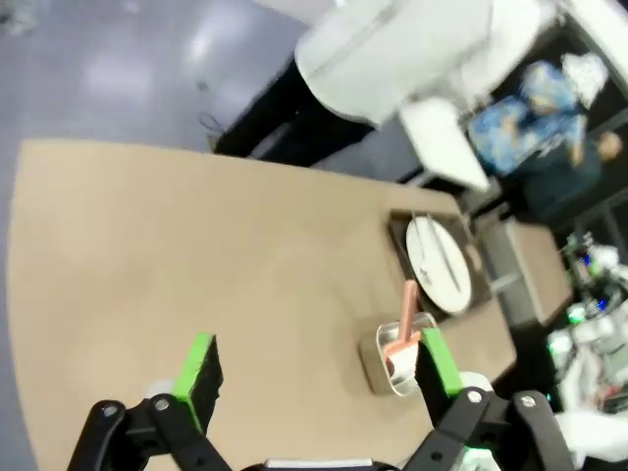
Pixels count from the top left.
Is it the case that the spot at column 143, row 243 is closer to the camera than the spot at column 210, row 134? Return a boolean. Answer: True
Please report the distance between the lens and the spot at column 119, row 158. No need to be exact. Answer: 47 centimeters
From the camera, how far is the spot at column 126, row 152? No need to be exact. Answer: 48 centimeters
please estimate depth for the spot at column 557, row 322
No need to be exact. Answer: 183 centimeters
I'd like to know which is nearer the camera: the spot at column 189, row 263 or the spot at column 60, row 117. Answer: The spot at column 189, row 263
I need the actual distance from the spot at column 210, row 134 to the spot at column 60, row 117, not the on-screen one. No need to be exact. Answer: 76 centimeters
